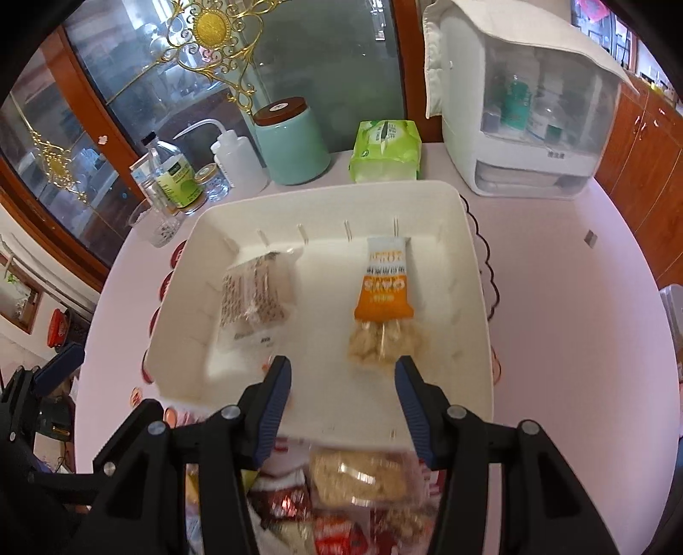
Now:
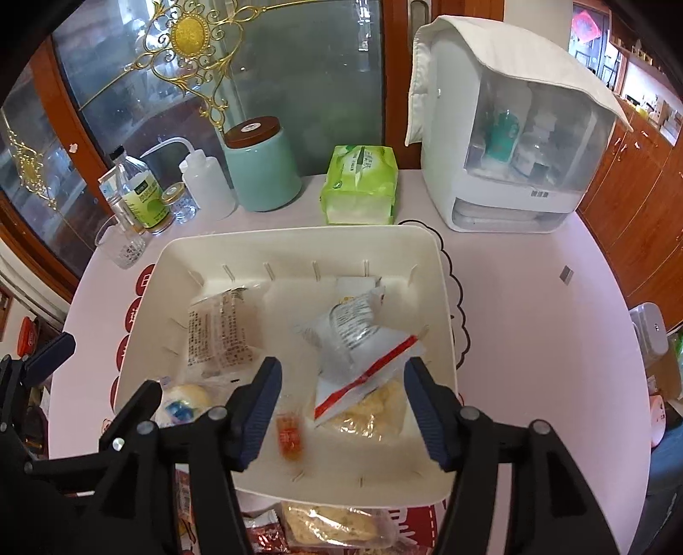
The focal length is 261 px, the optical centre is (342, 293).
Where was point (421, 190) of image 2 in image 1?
[446, 161]
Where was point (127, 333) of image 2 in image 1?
[160, 304]
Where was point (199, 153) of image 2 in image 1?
[231, 133]
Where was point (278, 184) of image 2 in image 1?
[308, 158]
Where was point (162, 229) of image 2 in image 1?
[196, 208]
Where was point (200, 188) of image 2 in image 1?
[233, 166]
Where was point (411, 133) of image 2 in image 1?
[431, 106]
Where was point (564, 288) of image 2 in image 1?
[588, 252]
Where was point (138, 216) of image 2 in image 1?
[172, 196]
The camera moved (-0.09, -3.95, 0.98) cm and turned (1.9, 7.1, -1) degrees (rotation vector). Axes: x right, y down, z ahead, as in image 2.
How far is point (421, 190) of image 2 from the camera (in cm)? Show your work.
Same point in image 1: (446, 161)
Lens distortion: too large to triangulate
Depth ≈ 39.5 cm
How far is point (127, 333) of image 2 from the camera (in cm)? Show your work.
Same point in image 1: (160, 304)
Lens distortion: too large to triangulate
Depth ≈ 30.5 cm
